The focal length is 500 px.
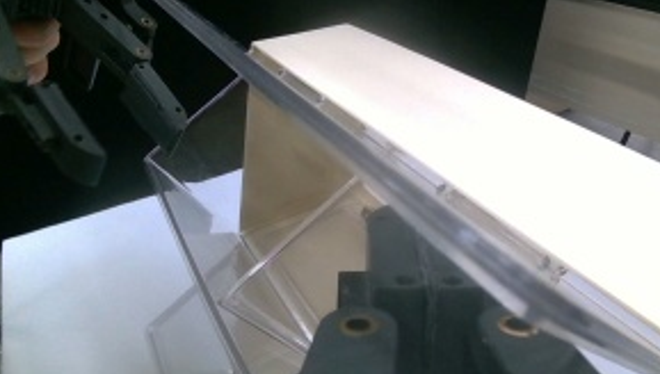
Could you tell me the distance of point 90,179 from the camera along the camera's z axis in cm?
21.3

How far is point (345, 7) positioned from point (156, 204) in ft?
2.60

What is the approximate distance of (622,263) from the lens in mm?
120

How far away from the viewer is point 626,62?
1.51 metres

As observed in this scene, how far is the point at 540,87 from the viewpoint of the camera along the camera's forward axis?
1.87 meters

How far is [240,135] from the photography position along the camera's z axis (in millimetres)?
318

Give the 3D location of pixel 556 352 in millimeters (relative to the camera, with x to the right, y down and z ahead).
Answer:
(29, 22, 62)

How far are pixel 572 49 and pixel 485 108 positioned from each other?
5.646ft

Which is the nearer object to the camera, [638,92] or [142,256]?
[142,256]

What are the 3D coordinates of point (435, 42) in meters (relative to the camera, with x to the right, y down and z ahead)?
(0.291, -0.398, 1.373)

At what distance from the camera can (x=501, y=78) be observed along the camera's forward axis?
143.5cm

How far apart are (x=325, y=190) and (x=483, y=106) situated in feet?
0.57

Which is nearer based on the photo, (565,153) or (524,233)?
(524,233)

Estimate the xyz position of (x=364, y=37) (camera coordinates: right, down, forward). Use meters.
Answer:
(0.020, -0.085, 0.286)

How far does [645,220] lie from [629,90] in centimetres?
168.3

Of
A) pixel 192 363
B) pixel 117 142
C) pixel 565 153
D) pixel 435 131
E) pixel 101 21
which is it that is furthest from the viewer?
pixel 117 142

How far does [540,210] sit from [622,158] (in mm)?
44

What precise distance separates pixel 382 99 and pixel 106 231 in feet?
1.53

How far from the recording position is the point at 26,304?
491 mm

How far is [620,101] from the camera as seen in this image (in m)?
1.58

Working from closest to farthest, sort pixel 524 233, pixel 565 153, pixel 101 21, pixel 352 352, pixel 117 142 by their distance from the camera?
pixel 352 352 → pixel 524 233 → pixel 565 153 → pixel 101 21 → pixel 117 142

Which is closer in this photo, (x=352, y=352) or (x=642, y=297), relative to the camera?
(x=352, y=352)

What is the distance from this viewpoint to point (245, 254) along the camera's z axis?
0.33 m
